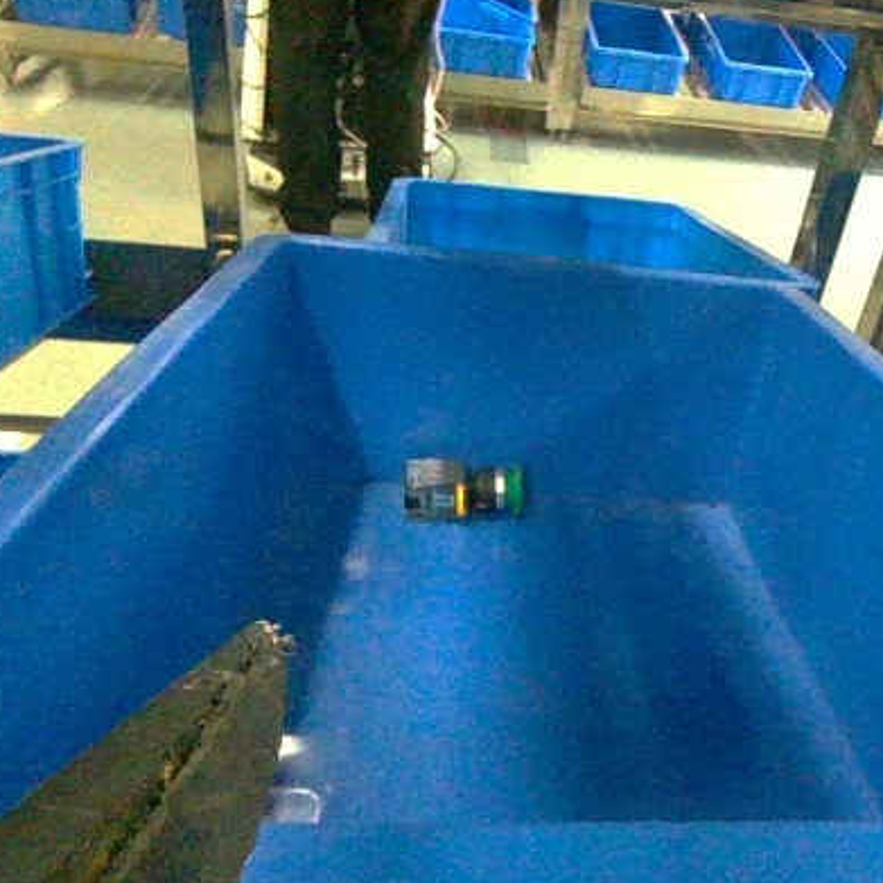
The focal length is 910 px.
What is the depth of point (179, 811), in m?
0.076
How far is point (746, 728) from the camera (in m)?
0.466
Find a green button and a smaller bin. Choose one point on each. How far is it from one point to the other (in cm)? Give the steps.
Green button: pixel (466, 488), depth ≈ 60.4 cm
Smaller bin: pixel (563, 222), depth ≈ 101.3 cm
Difference across the image ≈ 28.9 cm
Depth difference = 101.3 − 60.4 = 40.9 cm
Total distance = √(difference across the image² + depth difference²) = √(28.9² + 40.9²) = 50.1 cm
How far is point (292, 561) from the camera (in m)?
0.541
